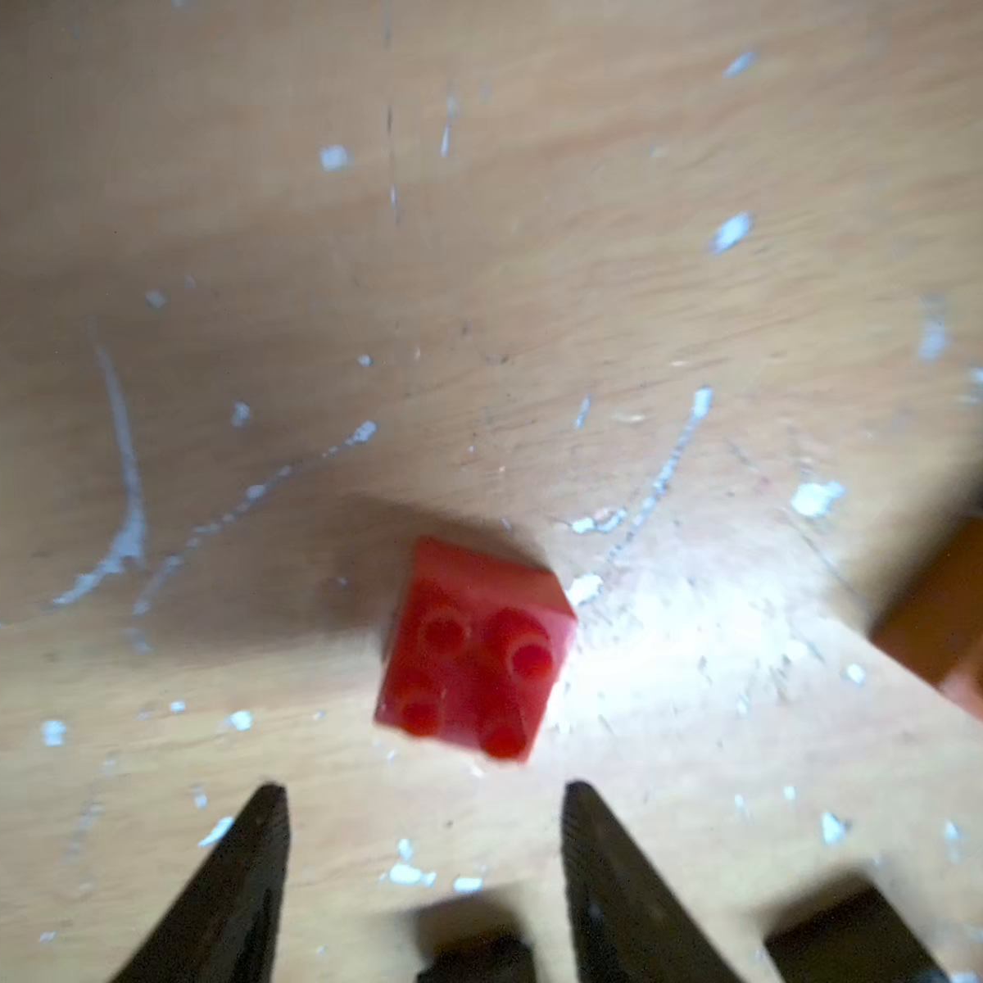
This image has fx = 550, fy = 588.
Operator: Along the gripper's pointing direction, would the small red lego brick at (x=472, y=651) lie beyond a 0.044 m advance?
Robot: no
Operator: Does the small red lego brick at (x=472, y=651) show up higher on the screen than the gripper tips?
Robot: yes
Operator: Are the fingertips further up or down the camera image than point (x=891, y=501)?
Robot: down
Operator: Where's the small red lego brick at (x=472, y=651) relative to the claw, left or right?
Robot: right
